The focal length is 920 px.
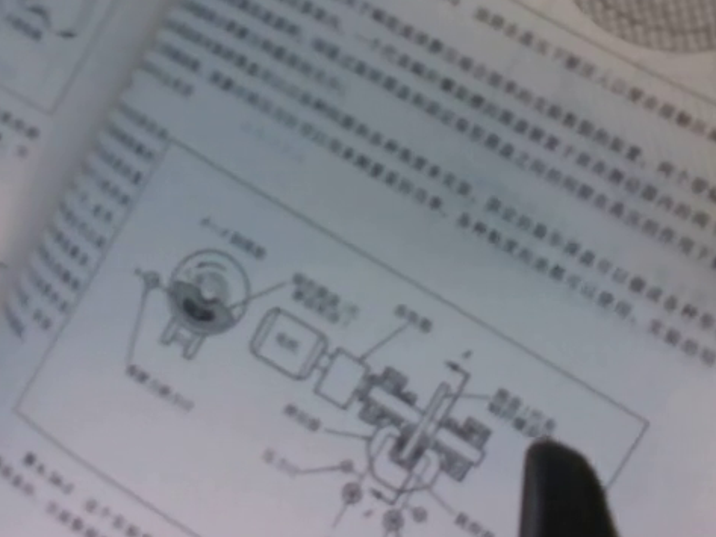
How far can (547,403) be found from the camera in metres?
0.136

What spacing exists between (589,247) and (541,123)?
0.066 ft

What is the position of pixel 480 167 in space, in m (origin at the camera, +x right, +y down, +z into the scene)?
(0.019, -0.016, 0.141)

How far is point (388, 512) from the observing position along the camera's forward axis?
0.459ft

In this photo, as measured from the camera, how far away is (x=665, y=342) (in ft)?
0.438

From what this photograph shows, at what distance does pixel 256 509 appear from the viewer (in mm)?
145

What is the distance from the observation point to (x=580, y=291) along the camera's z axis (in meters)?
0.136

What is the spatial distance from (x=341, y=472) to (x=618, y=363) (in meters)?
0.045

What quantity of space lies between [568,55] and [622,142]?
1.6 cm

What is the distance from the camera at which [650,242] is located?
0.442 feet

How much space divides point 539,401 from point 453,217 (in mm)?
31

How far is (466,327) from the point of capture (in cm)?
13.9

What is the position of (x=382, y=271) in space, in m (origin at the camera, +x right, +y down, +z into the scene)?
(0.004, 0.000, 0.143)

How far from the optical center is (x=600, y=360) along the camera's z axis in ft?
0.443
